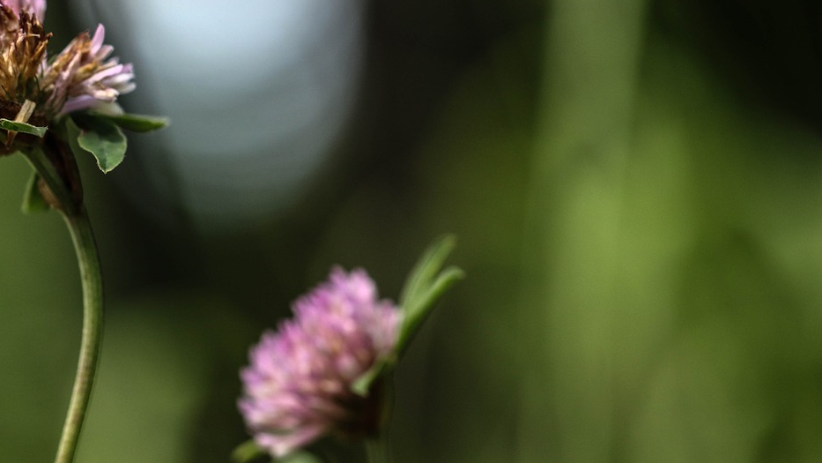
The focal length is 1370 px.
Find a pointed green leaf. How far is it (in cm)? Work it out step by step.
Position in the image: (415, 305)
Opposite edges: (364, 396), (454, 236)
Apparent size = sqrt((454 - 364)^2 + (396 - 236)^2) = 184 px
Real size: about 2.4 cm
Depth = focal length * real size / apparent size = 1370 * 2.4 / 184 = 17.9 cm
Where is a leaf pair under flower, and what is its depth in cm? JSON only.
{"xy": [88, 138], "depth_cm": 14.8}
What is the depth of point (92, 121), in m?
0.152
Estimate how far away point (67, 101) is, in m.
0.149
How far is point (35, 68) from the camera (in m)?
0.146
